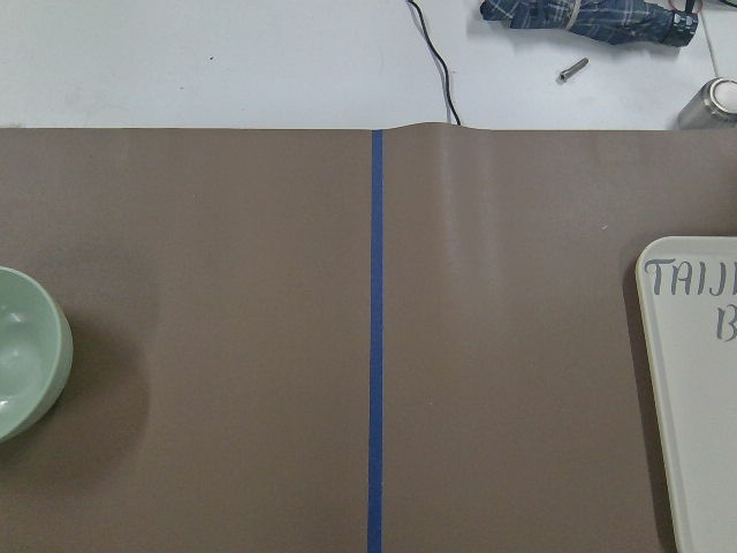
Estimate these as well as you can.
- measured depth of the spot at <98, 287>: 448 mm
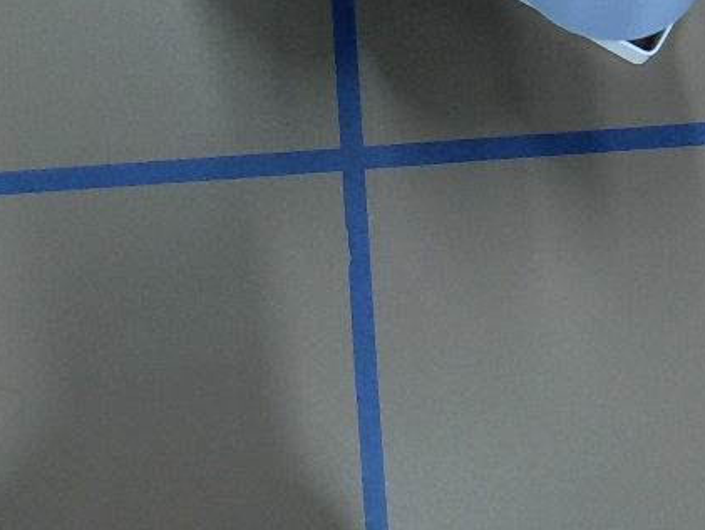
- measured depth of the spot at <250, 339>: 342 mm
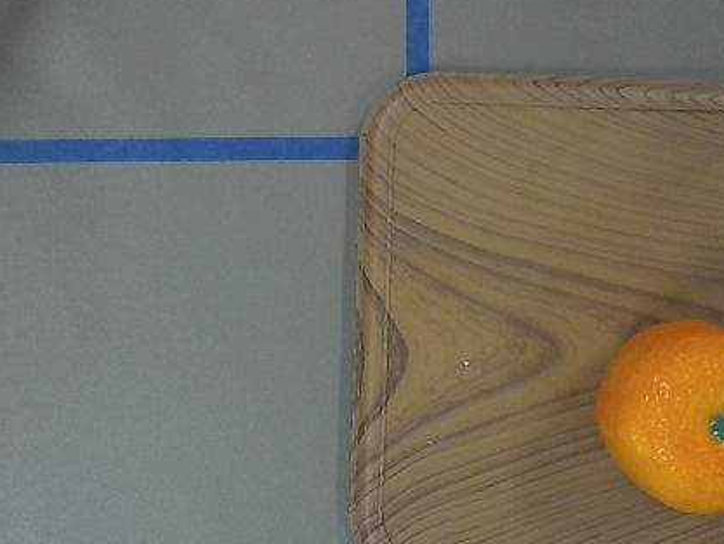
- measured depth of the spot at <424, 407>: 341 mm
